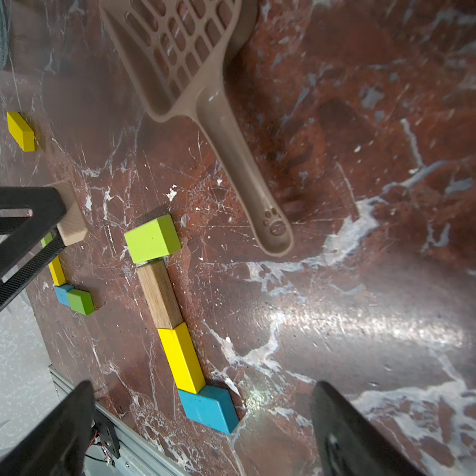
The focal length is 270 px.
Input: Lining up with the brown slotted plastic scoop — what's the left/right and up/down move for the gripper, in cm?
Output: left 1.8, then up 11.8
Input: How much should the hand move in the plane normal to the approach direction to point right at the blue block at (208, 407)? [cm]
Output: right 0.5, then down 14.4
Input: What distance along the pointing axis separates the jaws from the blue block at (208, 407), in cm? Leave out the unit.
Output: 8.8
